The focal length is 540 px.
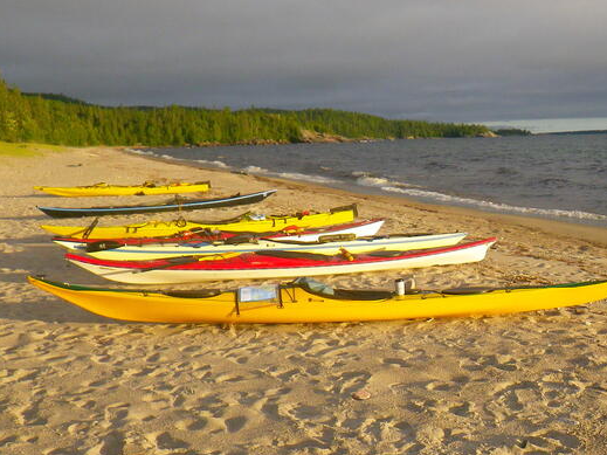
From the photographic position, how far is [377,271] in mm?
10410

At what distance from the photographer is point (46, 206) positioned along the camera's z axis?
63.8ft

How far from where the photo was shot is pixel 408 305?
23.9 ft

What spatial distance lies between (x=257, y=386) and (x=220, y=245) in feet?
16.7

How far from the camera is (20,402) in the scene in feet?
18.1

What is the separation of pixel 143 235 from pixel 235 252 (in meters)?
3.04

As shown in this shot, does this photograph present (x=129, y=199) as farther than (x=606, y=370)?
Yes

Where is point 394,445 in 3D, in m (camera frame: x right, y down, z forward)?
(0.78, 1.86, 4.50)

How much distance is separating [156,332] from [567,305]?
596 centimetres

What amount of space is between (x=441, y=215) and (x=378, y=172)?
2627 cm

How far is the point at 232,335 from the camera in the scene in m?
7.33

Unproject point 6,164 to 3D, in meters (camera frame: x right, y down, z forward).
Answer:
(-19.15, -4.09, 36.83)

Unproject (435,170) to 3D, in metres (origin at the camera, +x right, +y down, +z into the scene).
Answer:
(11.55, -5.00, 45.86)

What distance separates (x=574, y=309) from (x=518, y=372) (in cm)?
280

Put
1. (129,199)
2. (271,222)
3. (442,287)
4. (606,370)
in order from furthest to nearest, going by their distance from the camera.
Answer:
(129,199) → (271,222) → (442,287) → (606,370)

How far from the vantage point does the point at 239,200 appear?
64.9 ft

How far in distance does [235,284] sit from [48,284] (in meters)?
3.34

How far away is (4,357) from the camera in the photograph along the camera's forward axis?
671cm

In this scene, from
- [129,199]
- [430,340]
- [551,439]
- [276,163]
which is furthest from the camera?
[276,163]

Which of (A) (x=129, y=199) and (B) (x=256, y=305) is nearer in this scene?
(B) (x=256, y=305)

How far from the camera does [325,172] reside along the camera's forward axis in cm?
4691

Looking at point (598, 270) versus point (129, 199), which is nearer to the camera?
point (598, 270)

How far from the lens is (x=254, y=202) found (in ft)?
66.9
